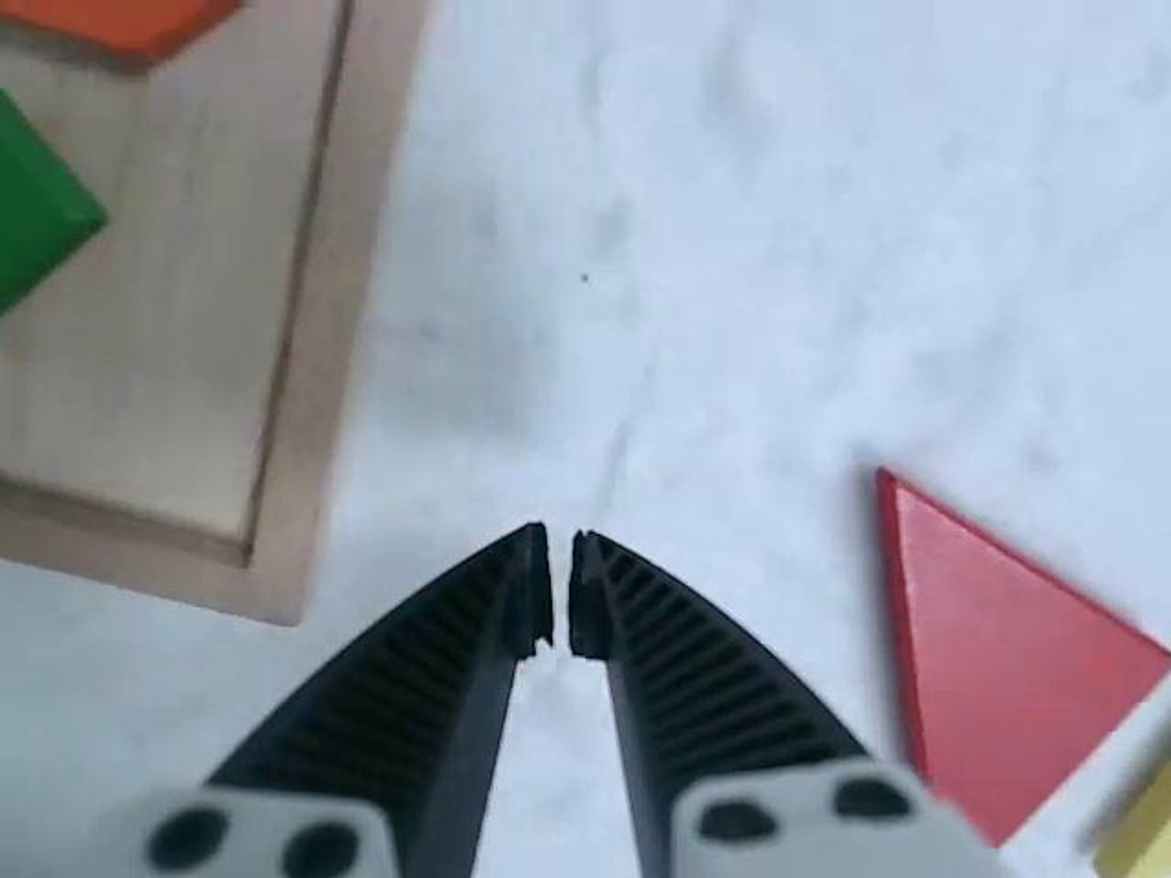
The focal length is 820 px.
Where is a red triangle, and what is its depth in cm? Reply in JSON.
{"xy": [998, 668], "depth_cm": 15.0}
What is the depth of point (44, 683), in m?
0.16
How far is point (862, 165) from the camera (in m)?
0.13
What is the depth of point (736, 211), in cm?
13.2
